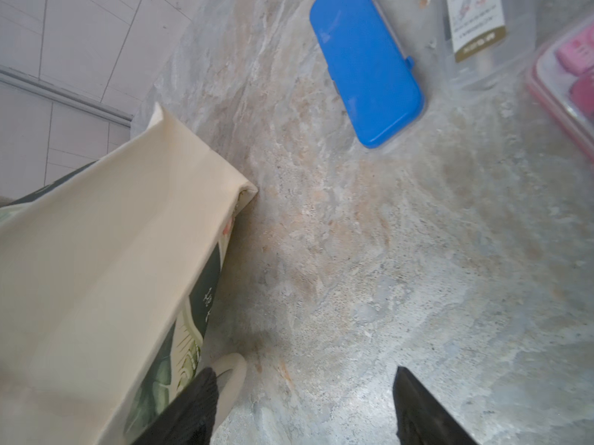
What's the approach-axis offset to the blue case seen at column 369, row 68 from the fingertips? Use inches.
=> about 7 in
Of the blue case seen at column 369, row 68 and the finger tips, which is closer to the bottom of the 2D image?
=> the finger tips
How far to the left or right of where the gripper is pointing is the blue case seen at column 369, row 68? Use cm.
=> right: 5 cm
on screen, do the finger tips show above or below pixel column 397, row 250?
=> below
